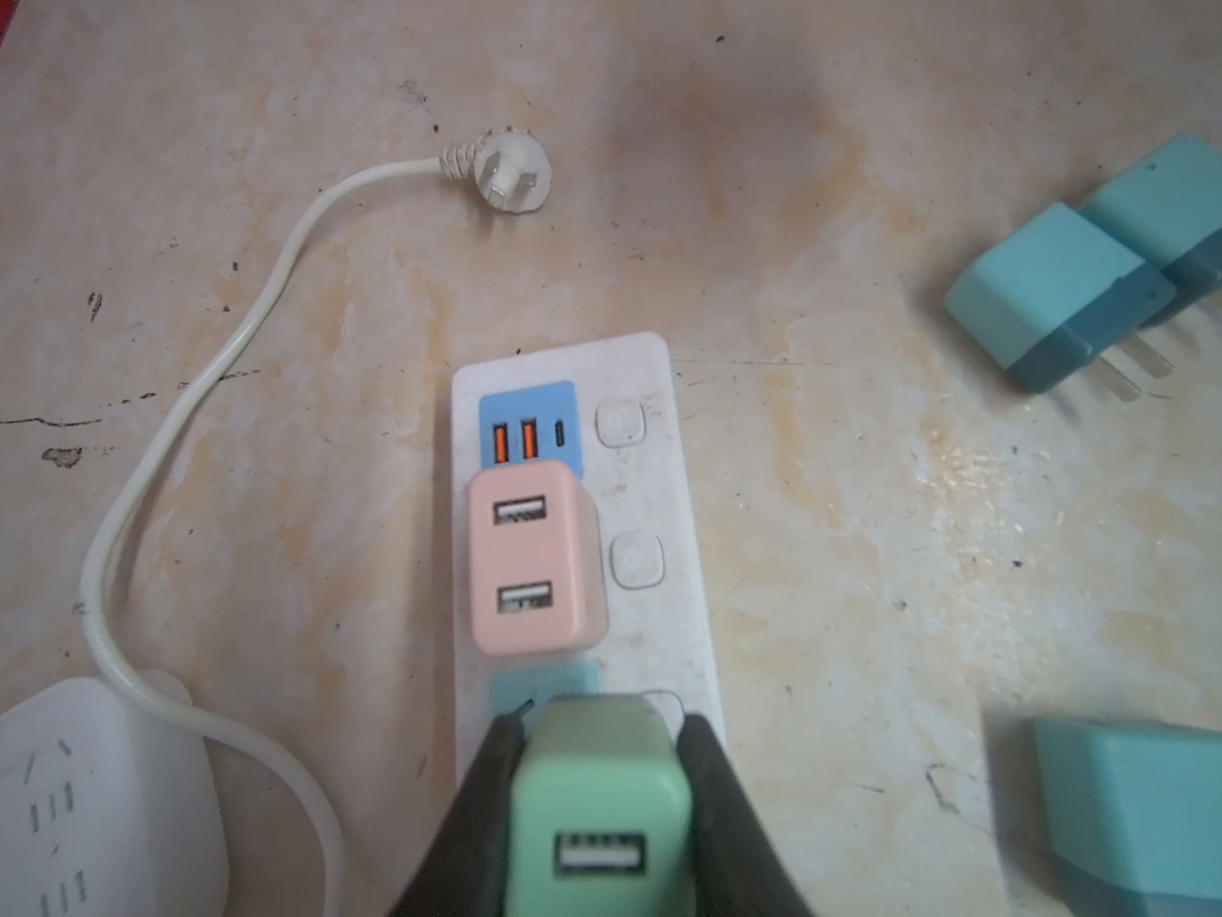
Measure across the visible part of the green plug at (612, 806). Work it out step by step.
Physical span ≈ 2.5 cm
Opposite edges: (509, 806), (691, 806)
Span in pixels = 691 − 509 = 182 px
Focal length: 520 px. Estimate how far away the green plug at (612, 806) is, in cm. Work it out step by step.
Distance from the camera = focal length × physical span ÷ span in pixels = 520 × 2.5 ÷ 182 = 7.1 cm
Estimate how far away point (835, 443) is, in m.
0.185
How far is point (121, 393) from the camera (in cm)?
24.3
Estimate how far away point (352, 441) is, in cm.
21.6
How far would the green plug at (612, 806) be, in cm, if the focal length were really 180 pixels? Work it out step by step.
Distance from the camera = focal length × physical span ÷ span in pixels = 180 × 2.5 ÷ 182 = 2.5 cm
